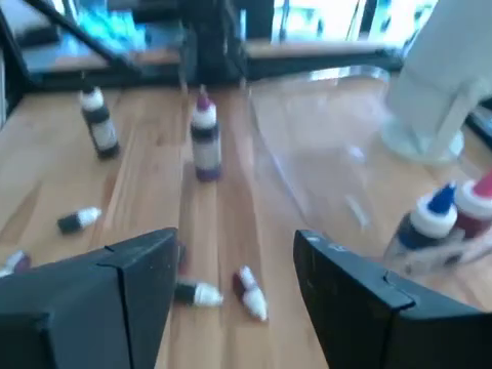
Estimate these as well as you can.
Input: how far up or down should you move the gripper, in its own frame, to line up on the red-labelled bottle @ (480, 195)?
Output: 0.041 m down
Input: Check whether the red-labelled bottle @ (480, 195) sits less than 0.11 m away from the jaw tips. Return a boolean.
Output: False
